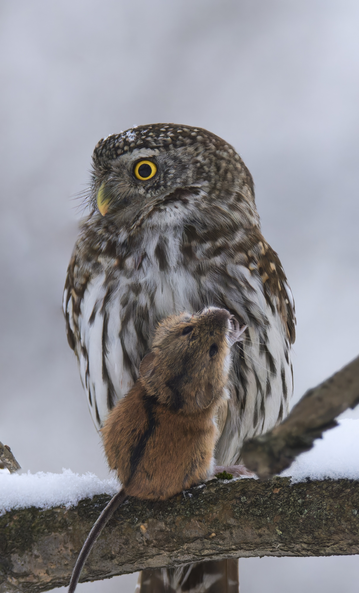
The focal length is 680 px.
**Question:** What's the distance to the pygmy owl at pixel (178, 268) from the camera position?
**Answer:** Approximately 22.1 cm

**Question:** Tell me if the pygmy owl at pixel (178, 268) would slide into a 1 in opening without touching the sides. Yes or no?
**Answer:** No

